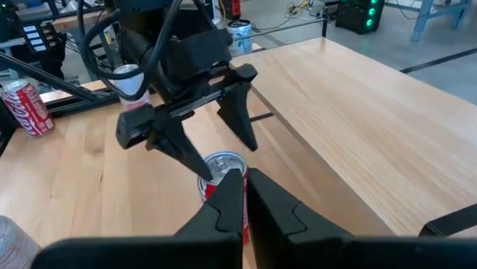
Work out how long the can located at (x=22, y=99) is. (Unit: centimeters) Answer: 13
What's the distance to the can located at (x=22, y=99) from the camera position? (Unit: centimeters) Answer: 57
